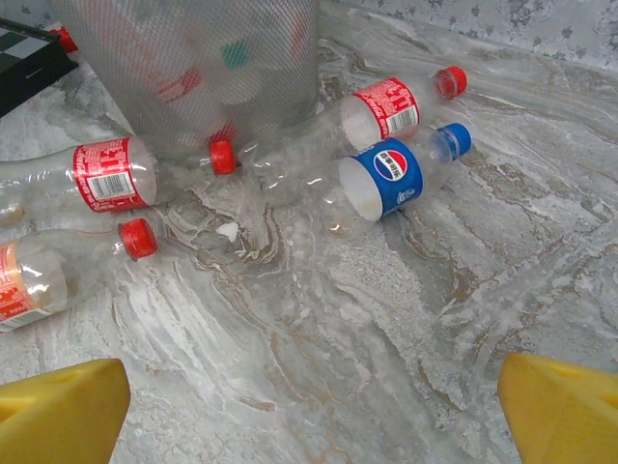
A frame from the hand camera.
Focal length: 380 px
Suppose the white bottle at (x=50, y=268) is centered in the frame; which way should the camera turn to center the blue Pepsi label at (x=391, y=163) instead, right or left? right
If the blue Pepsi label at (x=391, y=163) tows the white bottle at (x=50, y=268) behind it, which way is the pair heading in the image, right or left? right
